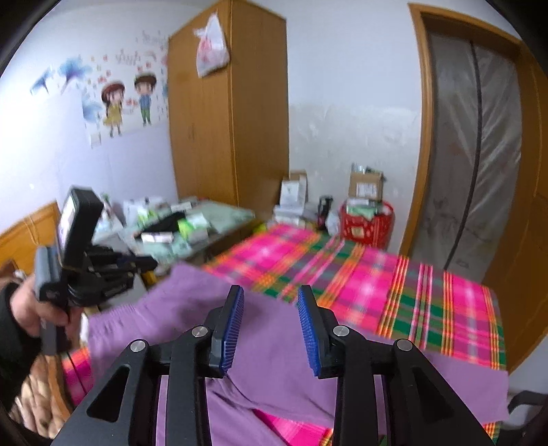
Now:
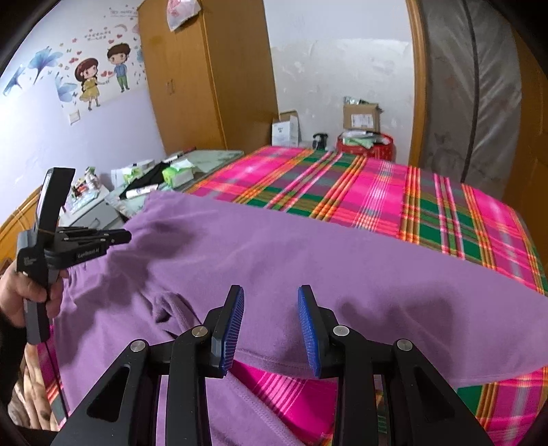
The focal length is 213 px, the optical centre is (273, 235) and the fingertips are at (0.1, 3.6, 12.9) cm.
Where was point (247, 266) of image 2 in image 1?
[265, 349]
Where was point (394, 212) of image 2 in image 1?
[377, 309]
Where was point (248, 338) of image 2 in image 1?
[261, 394]
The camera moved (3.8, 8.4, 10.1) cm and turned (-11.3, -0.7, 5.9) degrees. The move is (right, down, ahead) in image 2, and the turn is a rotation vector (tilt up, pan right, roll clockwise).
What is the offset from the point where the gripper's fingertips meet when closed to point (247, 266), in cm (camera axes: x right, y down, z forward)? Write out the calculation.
Same point in image 1: (265, 349)
Lens distortion: too large to triangulate
Depth ≈ 23.0 cm
Right of the camera = (x - centre x) * depth / focal length = (247 - 273) * 23.0 / 213 = -2.8 cm
Down from the camera = (y - centre y) * depth / focal length = (266 - 235) * 23.0 / 213 = 3.3 cm
From the fingertips = (right, down, depth) - fingertips = (-2.8, 3.3, 23.0) - (0.1, 3.6, 12.9) = (-2.9, -0.3, 10.1) cm
Between the fingers? no
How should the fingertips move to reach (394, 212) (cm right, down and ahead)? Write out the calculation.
Same point in image 1: (377, 309)
Lens distortion: too large to triangulate
Depth ≈ 28.6 cm
Right of the camera ≈ 18.5 cm
Down from the camera ≈ -3.4 cm
From the fingertips = (right, down, depth) - fingertips = (18.5, -3.4, 28.6) - (0.1, 3.6, 12.9) = (18.4, -7.0, 15.7) cm
Between the fingers? no
